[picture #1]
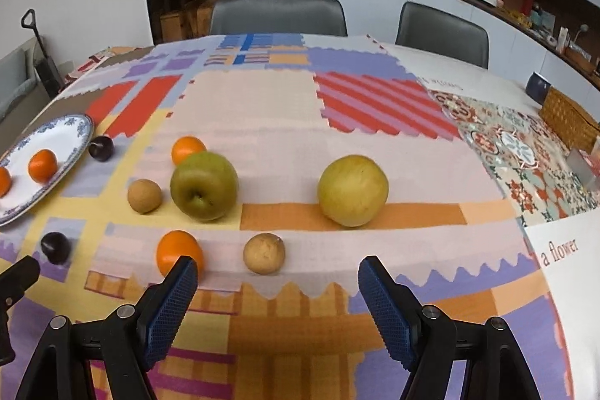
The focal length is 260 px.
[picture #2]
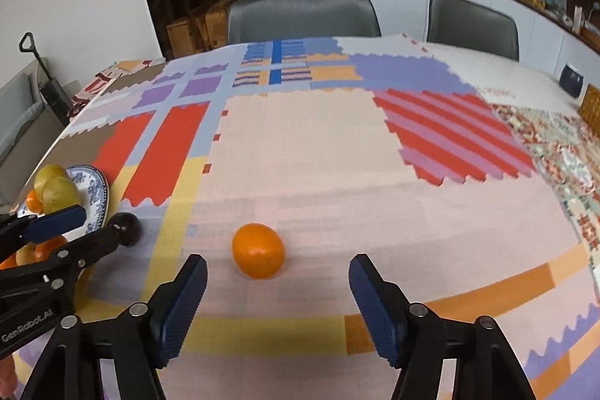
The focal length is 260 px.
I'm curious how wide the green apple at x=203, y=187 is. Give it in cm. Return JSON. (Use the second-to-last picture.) {"value_cm": 4.8}
